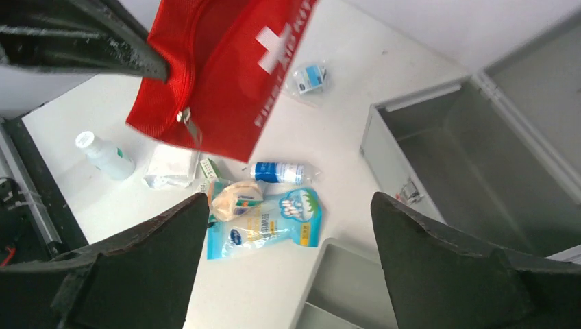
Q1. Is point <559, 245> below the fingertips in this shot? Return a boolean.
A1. True

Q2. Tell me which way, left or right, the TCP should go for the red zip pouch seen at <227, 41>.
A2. Left

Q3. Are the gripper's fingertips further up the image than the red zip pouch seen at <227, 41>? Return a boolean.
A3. False

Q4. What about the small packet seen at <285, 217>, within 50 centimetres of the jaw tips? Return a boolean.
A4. True

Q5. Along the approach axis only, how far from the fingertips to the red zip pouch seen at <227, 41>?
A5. 103 millimetres

